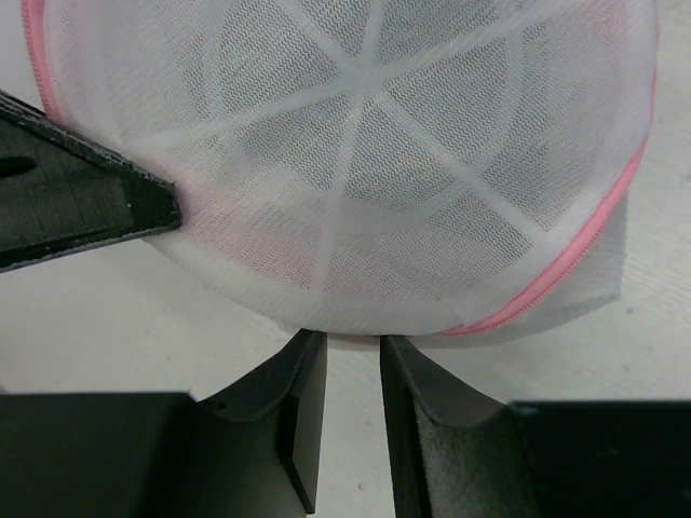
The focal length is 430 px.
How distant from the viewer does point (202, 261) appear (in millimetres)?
120

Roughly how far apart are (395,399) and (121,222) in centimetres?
8.5

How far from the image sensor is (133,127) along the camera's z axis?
0.354 feet

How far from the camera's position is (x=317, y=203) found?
107 millimetres

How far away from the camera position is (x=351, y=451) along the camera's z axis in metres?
0.239

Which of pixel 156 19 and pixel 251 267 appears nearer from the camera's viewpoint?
pixel 156 19

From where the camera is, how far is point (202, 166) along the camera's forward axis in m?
0.106

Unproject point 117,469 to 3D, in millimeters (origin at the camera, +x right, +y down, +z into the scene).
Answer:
(-17, 15, 31)

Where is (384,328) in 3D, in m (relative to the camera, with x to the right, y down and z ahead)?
(0.009, 0.018, 0.125)

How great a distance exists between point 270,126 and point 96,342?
270mm

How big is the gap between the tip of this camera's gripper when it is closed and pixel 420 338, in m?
0.089

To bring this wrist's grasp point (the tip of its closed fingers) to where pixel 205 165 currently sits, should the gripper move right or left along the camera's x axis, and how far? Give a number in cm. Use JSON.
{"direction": "left", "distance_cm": 3.6}

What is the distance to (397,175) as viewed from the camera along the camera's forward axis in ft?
0.345

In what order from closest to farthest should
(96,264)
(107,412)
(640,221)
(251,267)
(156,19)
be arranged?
(107,412), (156,19), (251,267), (640,221), (96,264)

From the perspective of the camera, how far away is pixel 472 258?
0.118 meters

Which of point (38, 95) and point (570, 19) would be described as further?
point (38, 95)

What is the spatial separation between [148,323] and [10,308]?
0.444ft

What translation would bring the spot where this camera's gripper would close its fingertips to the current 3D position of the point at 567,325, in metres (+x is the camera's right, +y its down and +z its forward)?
(0.105, 0.011, 0.056)

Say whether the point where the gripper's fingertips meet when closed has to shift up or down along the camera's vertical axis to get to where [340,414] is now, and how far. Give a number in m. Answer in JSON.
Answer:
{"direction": "down", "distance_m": 0.067}

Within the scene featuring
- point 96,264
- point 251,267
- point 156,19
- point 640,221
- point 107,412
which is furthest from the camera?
point 96,264

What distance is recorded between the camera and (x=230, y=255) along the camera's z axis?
0.116m

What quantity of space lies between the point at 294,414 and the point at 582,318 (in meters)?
0.173

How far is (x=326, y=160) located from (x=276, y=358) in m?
0.049

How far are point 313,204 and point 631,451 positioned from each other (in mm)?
87

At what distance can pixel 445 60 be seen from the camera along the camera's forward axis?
0.320ft

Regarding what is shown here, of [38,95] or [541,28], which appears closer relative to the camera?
[541,28]

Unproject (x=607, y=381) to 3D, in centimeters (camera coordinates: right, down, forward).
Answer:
(12.0, 5.5, 20.0)
